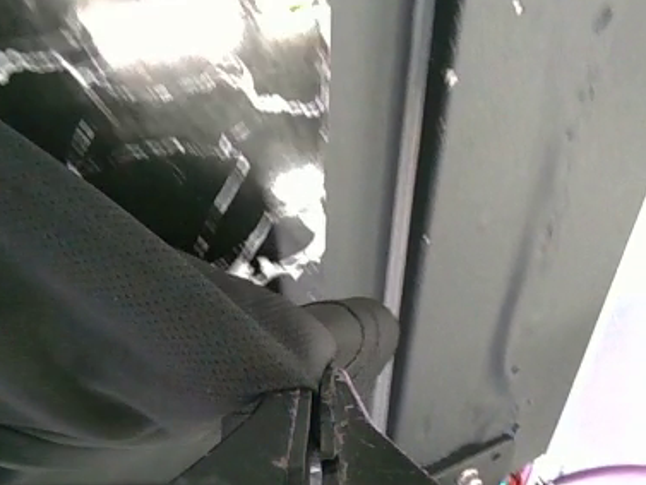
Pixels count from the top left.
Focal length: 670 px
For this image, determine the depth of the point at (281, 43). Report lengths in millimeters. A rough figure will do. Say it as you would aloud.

one hundred seventy-nine millimetres

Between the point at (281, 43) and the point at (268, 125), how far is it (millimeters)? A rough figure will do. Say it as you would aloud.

twenty-three millimetres

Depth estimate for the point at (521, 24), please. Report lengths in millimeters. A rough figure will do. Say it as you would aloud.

two hundred twelve millimetres

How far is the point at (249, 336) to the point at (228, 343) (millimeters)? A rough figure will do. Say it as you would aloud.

five millimetres

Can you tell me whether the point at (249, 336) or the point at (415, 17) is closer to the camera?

the point at (249, 336)

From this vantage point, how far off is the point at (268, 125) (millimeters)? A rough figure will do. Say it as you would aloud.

one hundred ninety millimetres

